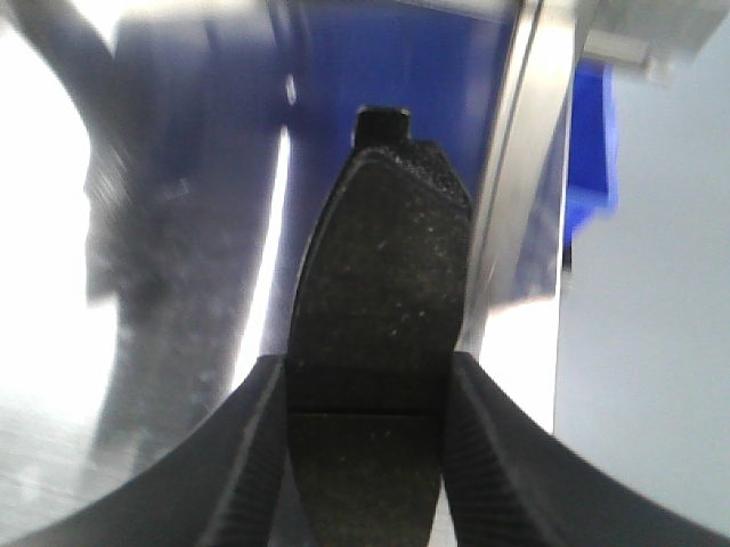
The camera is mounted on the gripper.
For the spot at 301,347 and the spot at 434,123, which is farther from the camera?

spot at 434,123

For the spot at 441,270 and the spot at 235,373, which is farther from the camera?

spot at 235,373

